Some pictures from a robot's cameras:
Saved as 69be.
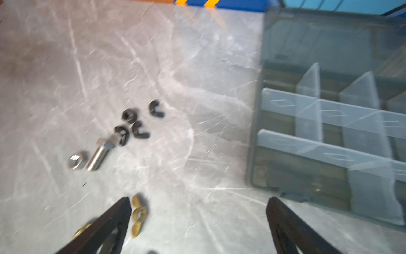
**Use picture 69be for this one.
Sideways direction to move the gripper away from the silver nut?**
right

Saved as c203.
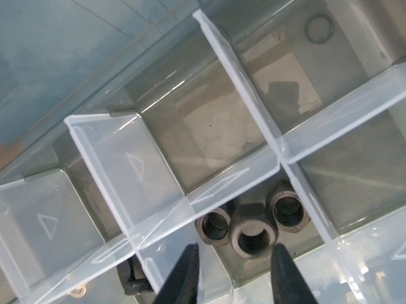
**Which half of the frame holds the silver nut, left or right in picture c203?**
right

